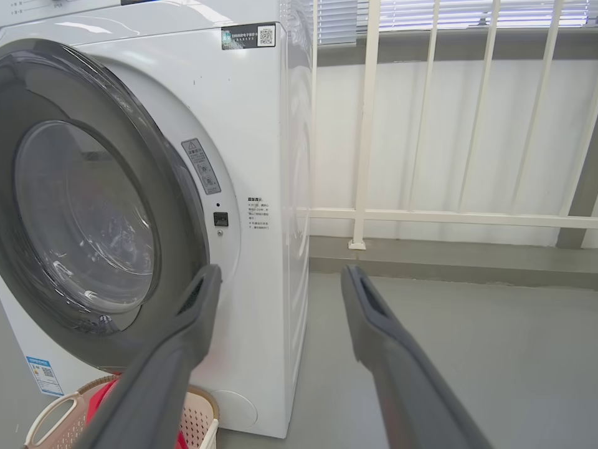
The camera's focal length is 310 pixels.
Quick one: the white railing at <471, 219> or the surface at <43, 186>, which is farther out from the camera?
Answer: white railing at <471, 219>
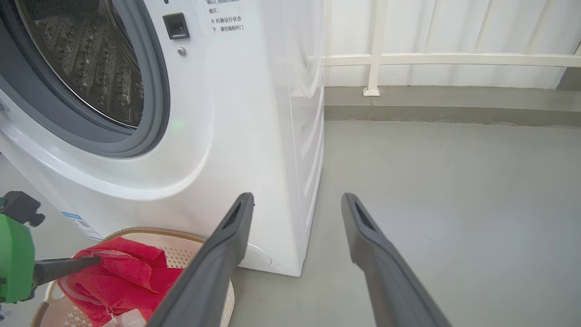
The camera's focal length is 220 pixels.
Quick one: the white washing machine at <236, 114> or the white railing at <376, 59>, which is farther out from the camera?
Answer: white railing
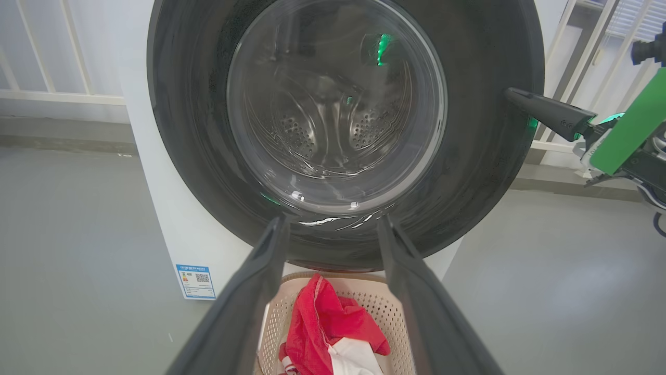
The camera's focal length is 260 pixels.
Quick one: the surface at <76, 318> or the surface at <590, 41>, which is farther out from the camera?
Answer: surface at <590, 41>
